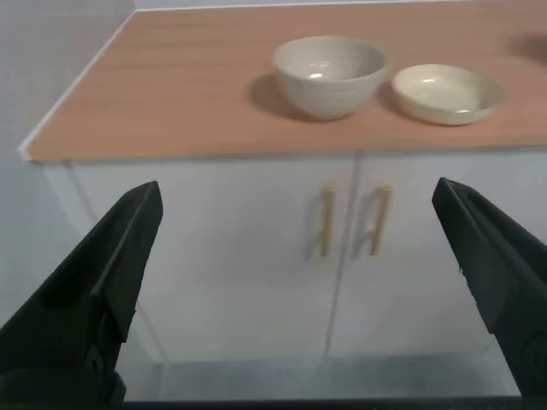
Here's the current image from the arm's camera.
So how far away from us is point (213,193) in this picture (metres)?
Approximately 0.458 m.

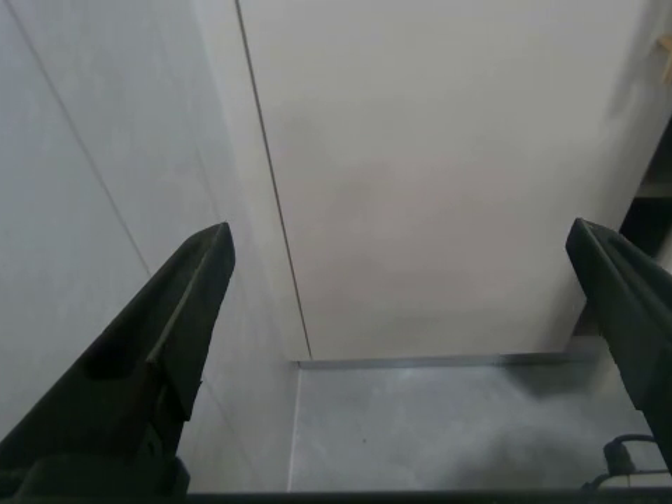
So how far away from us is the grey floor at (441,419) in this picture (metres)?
Approximately 0.721 m.

